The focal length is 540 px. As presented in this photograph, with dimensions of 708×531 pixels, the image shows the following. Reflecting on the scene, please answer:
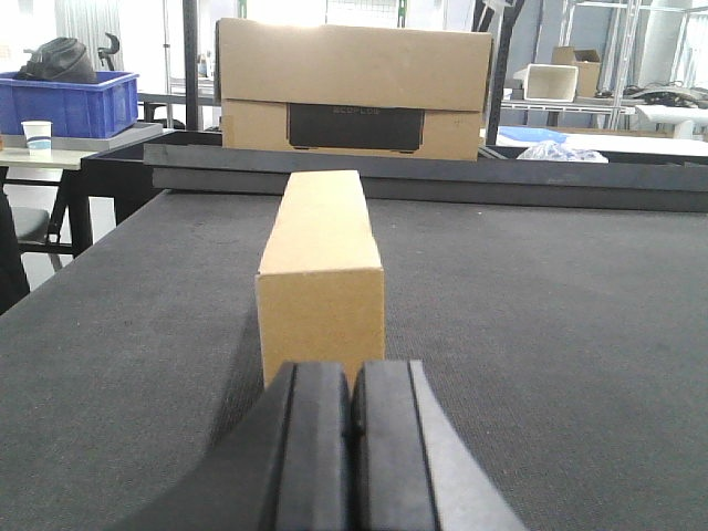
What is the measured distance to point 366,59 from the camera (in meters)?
0.942

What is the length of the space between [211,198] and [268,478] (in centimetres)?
91.3

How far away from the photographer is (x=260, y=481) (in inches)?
2.98

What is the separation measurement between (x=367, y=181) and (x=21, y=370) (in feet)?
2.180

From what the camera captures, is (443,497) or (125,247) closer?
(443,497)

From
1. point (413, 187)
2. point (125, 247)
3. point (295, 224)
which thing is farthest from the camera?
point (413, 187)

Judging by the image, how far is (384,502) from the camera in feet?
0.238

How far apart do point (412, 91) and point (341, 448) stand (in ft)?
3.081

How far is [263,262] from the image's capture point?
237 mm

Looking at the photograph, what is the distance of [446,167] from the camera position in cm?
98.0

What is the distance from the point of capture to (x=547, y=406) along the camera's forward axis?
40.9 centimetres

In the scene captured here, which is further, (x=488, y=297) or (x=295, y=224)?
(x=488, y=297)

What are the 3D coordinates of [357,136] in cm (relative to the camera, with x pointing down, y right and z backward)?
(-19.4, 2.5, -98.8)

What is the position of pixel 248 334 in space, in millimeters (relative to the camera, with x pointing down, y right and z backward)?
(82, -86, -491)

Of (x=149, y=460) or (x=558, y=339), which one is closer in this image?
(x=149, y=460)

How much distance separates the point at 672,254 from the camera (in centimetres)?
77.7

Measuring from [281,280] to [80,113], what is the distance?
1.536 meters

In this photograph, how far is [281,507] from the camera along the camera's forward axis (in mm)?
71

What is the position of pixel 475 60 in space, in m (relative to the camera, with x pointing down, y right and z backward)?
(-0.321, 0.229, -0.958)

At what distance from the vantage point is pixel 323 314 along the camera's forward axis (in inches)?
9.21

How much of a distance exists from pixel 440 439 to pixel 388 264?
59.2 cm

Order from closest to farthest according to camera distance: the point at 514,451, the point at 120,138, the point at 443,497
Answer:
the point at 443,497, the point at 514,451, the point at 120,138

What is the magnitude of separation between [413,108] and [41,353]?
73.1cm
